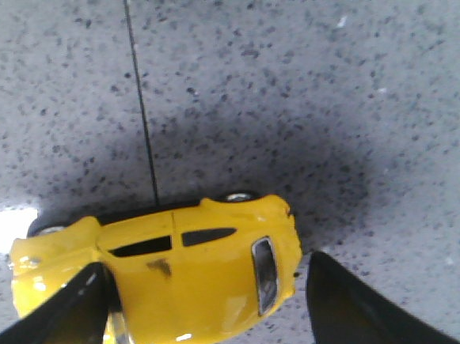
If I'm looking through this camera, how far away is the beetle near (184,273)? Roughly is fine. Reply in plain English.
The distance from the camera to the beetle near (184,273) is 11 cm.
